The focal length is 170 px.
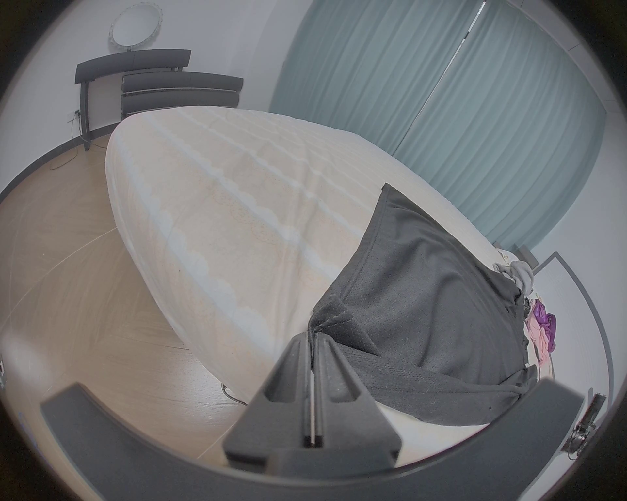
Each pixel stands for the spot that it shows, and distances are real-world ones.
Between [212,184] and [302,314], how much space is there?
6.21 inches

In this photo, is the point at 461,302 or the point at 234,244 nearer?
the point at 234,244

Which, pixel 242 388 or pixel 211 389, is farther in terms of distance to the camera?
pixel 211 389

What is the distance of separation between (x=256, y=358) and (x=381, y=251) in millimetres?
163

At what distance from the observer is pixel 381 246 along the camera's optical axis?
7.62 inches

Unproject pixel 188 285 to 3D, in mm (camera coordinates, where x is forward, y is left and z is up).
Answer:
(104, 90, -25)

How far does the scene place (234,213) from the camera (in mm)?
144

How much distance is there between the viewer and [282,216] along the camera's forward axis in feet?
0.54

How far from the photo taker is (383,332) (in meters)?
0.11

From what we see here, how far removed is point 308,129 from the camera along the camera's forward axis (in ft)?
1.73

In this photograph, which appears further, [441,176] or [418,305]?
[441,176]

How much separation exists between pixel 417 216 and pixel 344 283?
27.2cm

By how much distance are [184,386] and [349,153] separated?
807 mm

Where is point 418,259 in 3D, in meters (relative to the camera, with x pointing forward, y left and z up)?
(0.200, -0.137, -0.011)

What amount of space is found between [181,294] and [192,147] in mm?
207

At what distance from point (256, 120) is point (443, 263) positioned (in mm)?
547

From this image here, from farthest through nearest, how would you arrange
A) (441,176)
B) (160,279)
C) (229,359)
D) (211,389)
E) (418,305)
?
(441,176)
(211,389)
(418,305)
(160,279)
(229,359)

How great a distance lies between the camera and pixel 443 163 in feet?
3.75

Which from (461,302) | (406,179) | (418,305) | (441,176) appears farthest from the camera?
(441,176)

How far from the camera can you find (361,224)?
0.22m

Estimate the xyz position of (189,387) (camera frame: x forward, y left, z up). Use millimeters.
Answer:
(300, 318, -353)

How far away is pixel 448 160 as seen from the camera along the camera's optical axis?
110.3 centimetres

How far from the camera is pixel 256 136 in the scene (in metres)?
0.28
